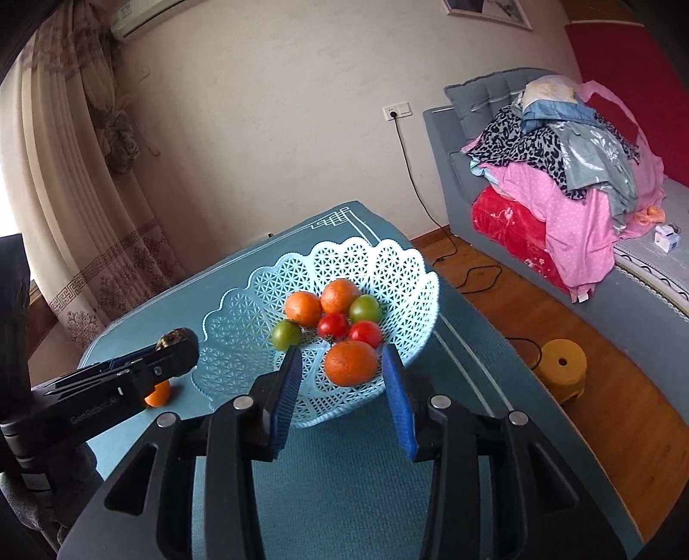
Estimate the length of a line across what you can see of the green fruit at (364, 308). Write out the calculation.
True size ≈ 2.8 cm
Endpoints: (349, 308), (380, 309)
Size in the image = √((380 − 349)² + (309 − 308)²) = 31 px
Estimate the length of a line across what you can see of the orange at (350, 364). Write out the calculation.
True size ≈ 3.3 cm
Endpoints: (350, 340), (350, 386)
Size in the image = 386 − 340 = 46 px
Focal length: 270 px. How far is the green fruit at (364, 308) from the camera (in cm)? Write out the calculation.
Depth = focal length × true size ÷ size in the image = 270 × 2.8 ÷ 31 = 24.4 cm
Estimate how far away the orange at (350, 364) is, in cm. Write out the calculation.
Depth = focal length × true size ÷ size in the image = 270 × 3.3 ÷ 46 = 19.4 cm
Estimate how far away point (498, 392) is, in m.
0.152
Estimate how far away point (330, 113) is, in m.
1.260
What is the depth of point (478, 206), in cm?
130.4
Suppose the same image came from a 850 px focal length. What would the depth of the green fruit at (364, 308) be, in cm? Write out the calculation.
Depth = focal length × true size ÷ size in the image = 850 × 2.8 ÷ 31 = 76.8 cm
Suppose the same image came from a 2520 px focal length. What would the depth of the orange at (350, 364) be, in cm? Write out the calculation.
Depth = focal length × true size ÷ size in the image = 2520 × 3.3 ÷ 46 = 180.8 cm
